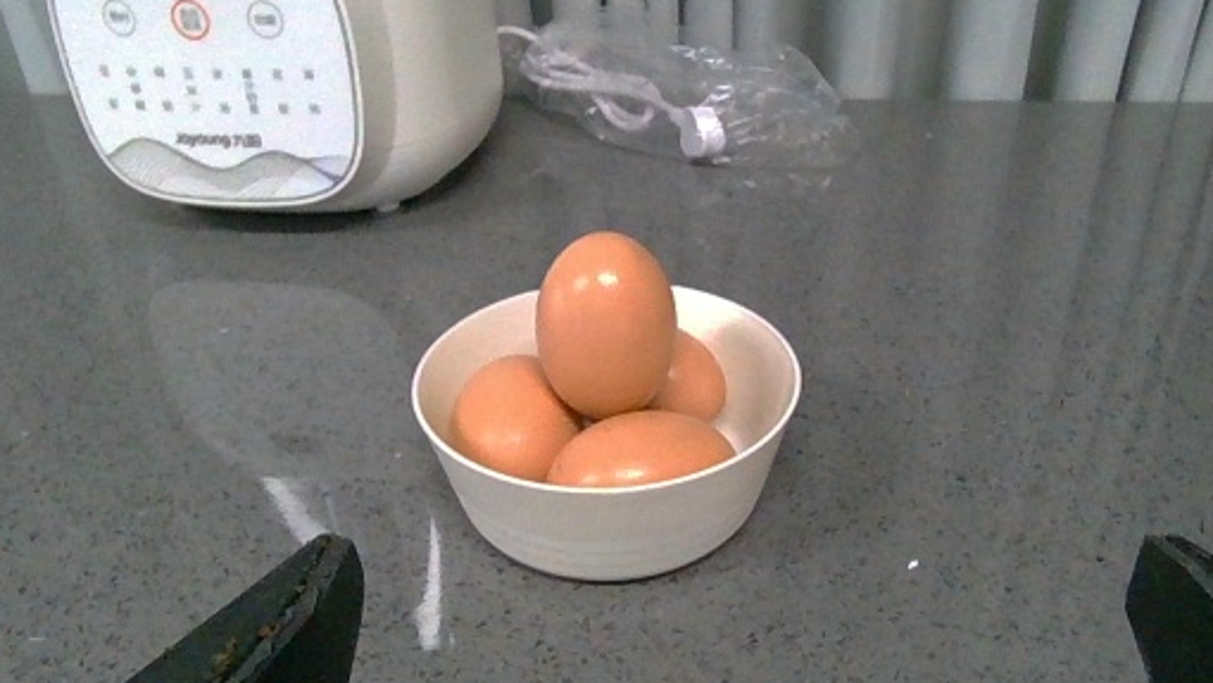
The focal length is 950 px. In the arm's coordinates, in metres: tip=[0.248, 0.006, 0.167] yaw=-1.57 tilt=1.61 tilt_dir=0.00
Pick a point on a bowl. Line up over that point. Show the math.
Bowl: at (602, 524)
Going straight down, the gripper lands: below the image
Gap right in the image ≈ -0.024 m
Gap up in the image ≈ 0.126 m
Image right, in the arm's axes = (cos(yaw), sin(yaw)) = (cos(-1.57), sin(-1.57)) = (0.001, -1.000)
Image up, in the arm's axes = (-sin(yaw), cos(yaw)) = (1.000, 0.001)
Move = gap right * image right + gap up * image up = -0.024 * (0.001, -1.000) + 0.126 * (1.000, 0.001) = (0.126, 0.024) m
Target = tip + move = (0.248, 0.006) + (0.126, 0.024) = (0.374, 0.030) m
Length of the move = sqrt(0.126^2 + 0.024^2) = 0.128 m
Lined up before moving (within 0.02 m)? 0.128 >= 0.02, so no
